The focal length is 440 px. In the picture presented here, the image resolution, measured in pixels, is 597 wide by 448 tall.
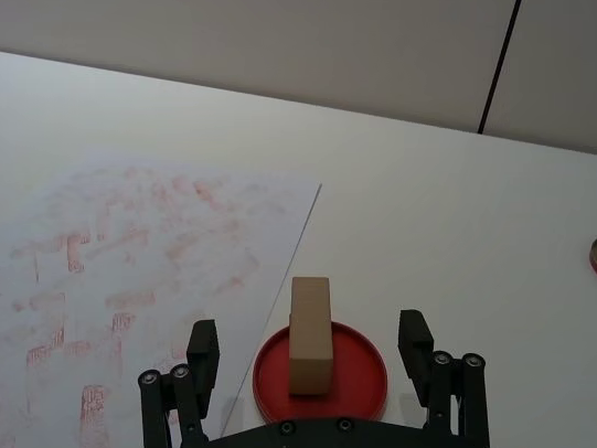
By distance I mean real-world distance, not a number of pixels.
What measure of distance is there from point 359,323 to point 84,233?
0.193 meters

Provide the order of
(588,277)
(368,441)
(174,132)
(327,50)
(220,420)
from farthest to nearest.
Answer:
(327,50) → (174,132) → (588,277) → (220,420) → (368,441)

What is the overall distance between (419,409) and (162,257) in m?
0.175

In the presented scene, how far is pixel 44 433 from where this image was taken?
18.6cm

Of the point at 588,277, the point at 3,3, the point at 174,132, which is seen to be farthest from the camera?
the point at 3,3

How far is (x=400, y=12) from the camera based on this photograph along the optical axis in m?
0.423

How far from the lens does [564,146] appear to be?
0.442m

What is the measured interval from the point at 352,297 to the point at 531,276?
11.8cm

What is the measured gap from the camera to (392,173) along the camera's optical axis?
14.50 inches

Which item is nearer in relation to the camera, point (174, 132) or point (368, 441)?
point (368, 441)

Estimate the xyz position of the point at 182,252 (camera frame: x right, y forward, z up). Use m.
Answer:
(-0.075, 0.282, -0.018)

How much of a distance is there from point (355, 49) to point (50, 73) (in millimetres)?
381

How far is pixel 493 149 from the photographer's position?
40.6cm

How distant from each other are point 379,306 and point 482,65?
0.303m

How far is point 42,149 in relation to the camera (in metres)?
0.381

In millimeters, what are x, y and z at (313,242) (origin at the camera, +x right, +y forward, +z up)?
(10, 295, -12)

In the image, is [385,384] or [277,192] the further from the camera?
[277,192]

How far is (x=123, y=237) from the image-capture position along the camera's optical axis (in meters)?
0.292

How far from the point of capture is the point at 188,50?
513mm

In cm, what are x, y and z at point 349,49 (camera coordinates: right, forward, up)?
(5.4, 45.7, 18.6)

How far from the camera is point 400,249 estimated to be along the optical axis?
0.292 metres

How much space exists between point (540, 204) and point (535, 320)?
0.419 ft

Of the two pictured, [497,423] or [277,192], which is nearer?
[497,423]
